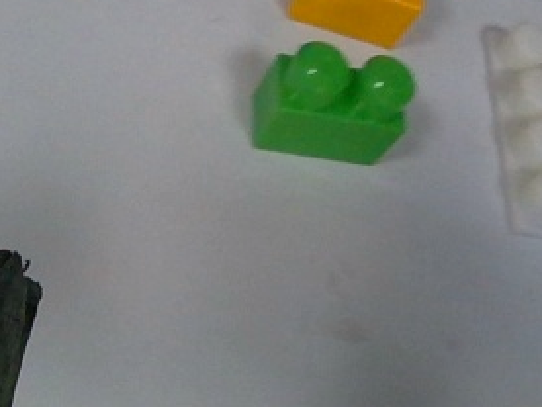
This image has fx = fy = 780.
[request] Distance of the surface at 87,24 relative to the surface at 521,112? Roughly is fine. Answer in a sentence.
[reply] The actual distance between the surface at 521,112 and the surface at 87,24 is close to 235 millimetres.
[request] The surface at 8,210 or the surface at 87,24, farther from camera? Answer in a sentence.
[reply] Of the two, the surface at 8,210 and the surface at 87,24, the farther is the surface at 87,24.
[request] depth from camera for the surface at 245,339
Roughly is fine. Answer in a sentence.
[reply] The distance from the camera to the surface at 245,339 is 329 millimetres.
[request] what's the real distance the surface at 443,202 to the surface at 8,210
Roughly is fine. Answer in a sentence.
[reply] The real-world distance between the surface at 443,202 and the surface at 8,210 is approximately 208 millimetres.
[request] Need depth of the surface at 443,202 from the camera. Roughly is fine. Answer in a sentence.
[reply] The distance from the camera to the surface at 443,202 comes out to 396 millimetres.
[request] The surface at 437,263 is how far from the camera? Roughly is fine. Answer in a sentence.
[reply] The surface at 437,263 has a depth from the camera of 378 millimetres.
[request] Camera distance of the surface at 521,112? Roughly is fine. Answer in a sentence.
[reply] The distance from the camera to the surface at 521,112 is 424 millimetres.
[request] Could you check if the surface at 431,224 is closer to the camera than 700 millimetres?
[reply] Yes
